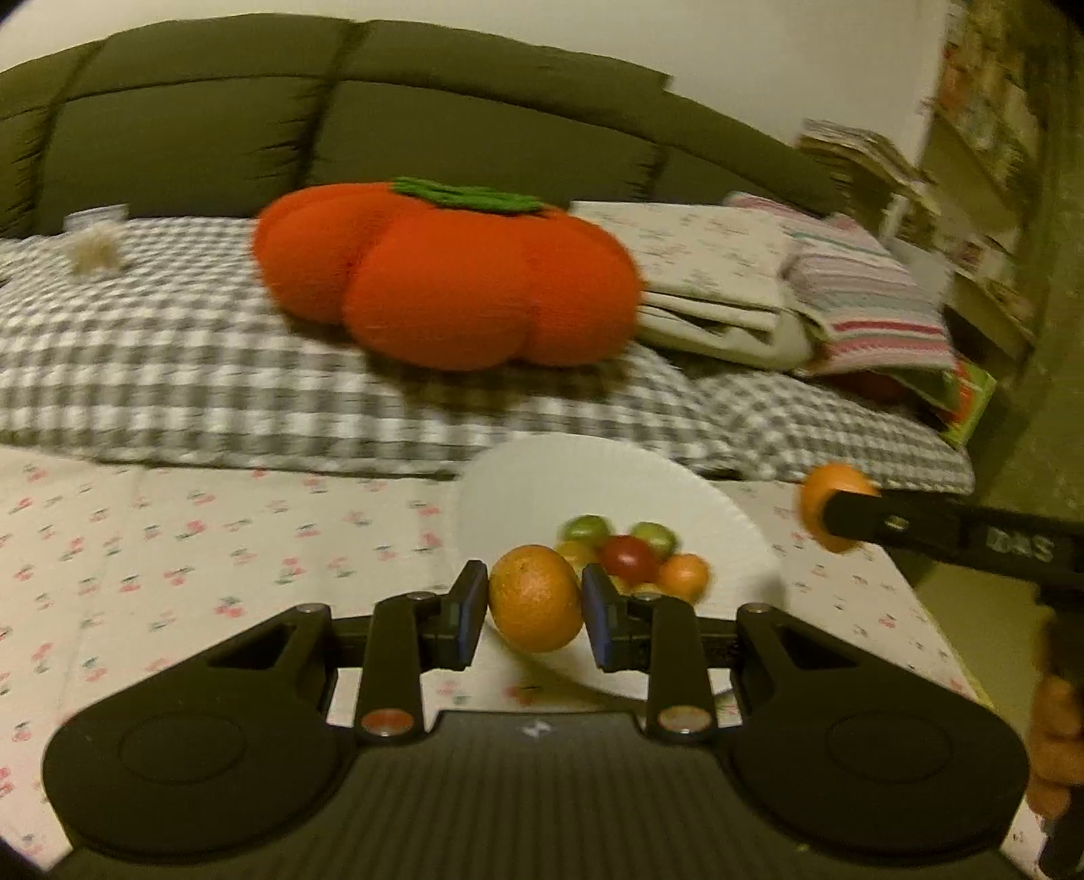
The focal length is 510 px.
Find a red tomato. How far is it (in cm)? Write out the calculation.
Position in the image: (627, 557)
Edge pixels: (604, 543), (656, 576)
Apparent span = √((656 − 604)² + (576 − 543)²) = 62 px
True span ≈ 3.7 cm
Depth = focal length × true span / apparent span = 510 × 3.7 / 62 = 30.4 cm
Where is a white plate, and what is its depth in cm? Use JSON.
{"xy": [521, 490], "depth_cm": 32.7}
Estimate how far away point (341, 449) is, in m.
0.32
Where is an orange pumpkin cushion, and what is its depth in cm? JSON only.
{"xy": [431, 286], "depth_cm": 30.7}
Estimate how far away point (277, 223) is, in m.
0.32
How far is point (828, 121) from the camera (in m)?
0.93
